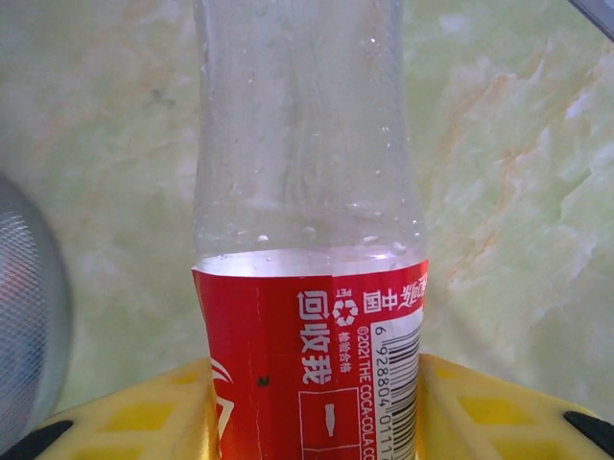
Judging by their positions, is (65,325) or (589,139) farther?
(65,325)

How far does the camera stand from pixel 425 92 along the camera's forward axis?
186 millimetres

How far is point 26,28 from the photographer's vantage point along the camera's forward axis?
23.8cm

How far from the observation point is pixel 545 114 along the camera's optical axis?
175 mm

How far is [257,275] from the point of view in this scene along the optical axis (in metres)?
0.07

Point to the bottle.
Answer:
(307, 240)

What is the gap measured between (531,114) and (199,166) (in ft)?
0.56

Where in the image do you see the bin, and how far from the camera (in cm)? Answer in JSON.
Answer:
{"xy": [24, 326], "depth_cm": 22.6}

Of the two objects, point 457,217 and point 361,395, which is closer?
point 361,395

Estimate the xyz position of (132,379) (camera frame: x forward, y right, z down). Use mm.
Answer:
(210, -100, 84)

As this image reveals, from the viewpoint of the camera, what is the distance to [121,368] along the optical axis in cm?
21.2

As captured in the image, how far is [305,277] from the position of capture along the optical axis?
0.209 feet

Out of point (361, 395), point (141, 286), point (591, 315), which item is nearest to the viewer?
point (361, 395)

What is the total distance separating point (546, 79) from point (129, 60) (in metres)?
0.23

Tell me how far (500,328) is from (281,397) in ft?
0.47

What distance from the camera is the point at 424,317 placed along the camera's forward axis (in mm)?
181

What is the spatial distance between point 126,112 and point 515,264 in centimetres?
22.8

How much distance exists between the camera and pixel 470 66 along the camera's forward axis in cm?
18.3

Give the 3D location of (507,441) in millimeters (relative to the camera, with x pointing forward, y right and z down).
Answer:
(57, 30, 33)
